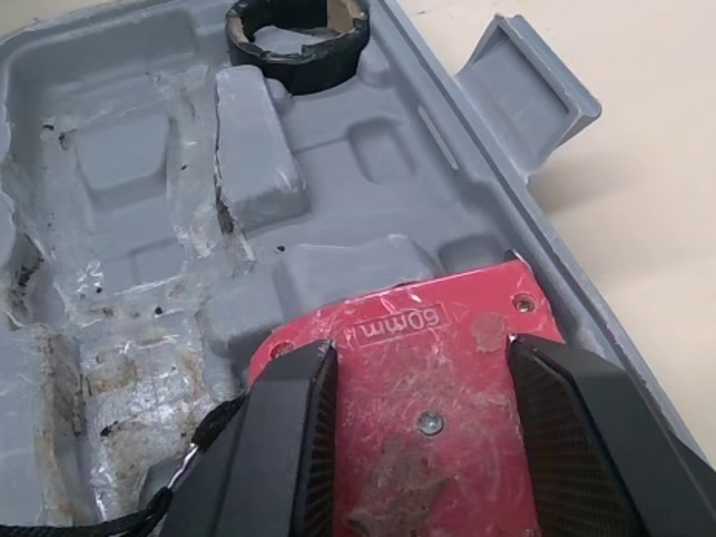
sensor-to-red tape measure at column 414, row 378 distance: 4.0 inches
